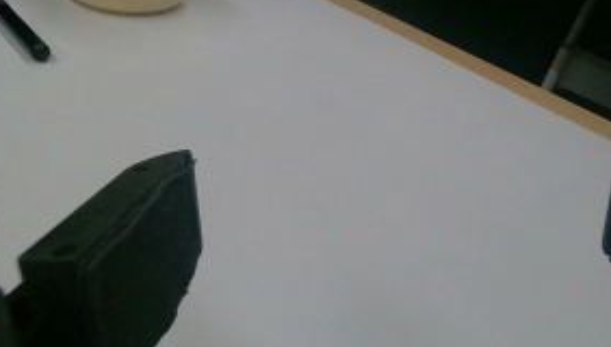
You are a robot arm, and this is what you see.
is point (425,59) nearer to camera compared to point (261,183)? no
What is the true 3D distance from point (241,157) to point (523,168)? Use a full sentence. The distance separating point (241,157) and point (523,168) is roughly 0.204 m.
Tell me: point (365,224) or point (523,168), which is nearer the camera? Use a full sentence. Point (365,224) and point (523,168) differ in depth, and the closer of them is point (365,224).
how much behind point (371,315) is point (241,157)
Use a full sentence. The distance from the camera to point (241,157) minus the distance to point (371,315) comes out to 0.071 m.
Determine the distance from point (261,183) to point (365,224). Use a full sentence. Point (261,183) and point (365,224) are 0.063 m apart.
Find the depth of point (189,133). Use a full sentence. From the viewpoint of this photo, point (189,133) is 0.296 m away.
